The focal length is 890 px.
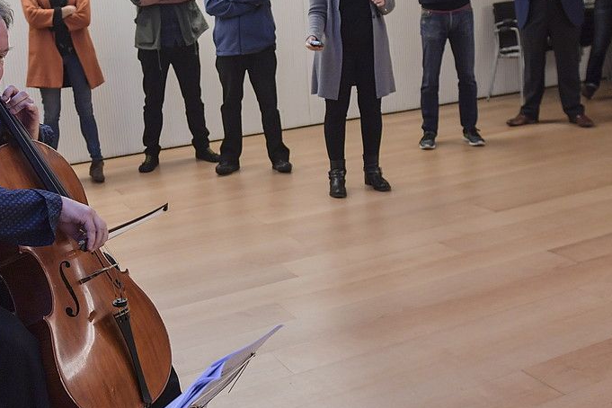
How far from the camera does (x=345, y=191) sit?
5.05m

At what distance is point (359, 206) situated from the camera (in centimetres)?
483

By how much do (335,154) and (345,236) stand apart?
0.85 m

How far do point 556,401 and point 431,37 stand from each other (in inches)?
145

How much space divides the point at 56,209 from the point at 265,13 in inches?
158

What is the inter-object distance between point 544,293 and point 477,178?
1855 millimetres

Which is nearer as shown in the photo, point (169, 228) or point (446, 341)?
point (446, 341)

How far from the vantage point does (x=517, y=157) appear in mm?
5705

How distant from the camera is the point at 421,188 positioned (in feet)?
16.7

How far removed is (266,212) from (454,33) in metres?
2.00

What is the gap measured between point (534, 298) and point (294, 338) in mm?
934

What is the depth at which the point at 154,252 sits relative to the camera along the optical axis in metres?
4.27

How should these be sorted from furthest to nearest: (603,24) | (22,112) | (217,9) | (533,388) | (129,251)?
(603,24), (217,9), (129,251), (533,388), (22,112)

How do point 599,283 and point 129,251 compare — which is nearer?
point 599,283

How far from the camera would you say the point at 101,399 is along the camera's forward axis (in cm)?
190

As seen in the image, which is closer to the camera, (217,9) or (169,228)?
(169,228)

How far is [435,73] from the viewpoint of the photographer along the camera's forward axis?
591 cm

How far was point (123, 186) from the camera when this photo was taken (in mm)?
5677

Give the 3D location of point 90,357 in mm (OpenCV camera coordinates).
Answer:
(-457, 324, 1913)

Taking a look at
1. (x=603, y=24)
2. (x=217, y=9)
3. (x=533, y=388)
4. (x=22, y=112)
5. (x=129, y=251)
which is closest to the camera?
(x=22, y=112)

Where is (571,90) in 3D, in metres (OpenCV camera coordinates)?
(1.96, -0.84, 6.57)

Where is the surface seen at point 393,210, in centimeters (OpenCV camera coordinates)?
(46, 3, 469)

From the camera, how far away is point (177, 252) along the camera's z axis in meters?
4.26
